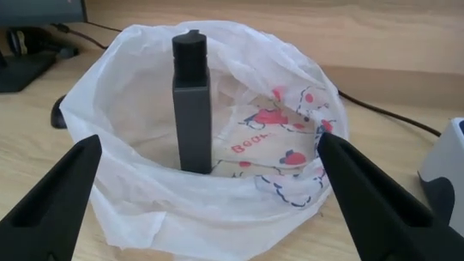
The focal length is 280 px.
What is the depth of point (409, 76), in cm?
45.4
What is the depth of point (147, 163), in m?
0.256
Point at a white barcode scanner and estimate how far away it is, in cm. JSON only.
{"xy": [445, 172], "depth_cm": 23.0}
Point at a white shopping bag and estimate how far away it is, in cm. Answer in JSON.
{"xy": [174, 232], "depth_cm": 21.3}
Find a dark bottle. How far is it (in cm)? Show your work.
Location: (192, 102)
Opposite edges: (174, 103), (210, 101)
Span in pixels = sqrt((210 - 174)^2 + (103 - 101)^2) = 36 px
Real span: about 3.3 cm
Distance = focal length * real span / span in pixels = 280 * 3.3 / 36 = 25.7 cm
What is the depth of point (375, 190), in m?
0.085
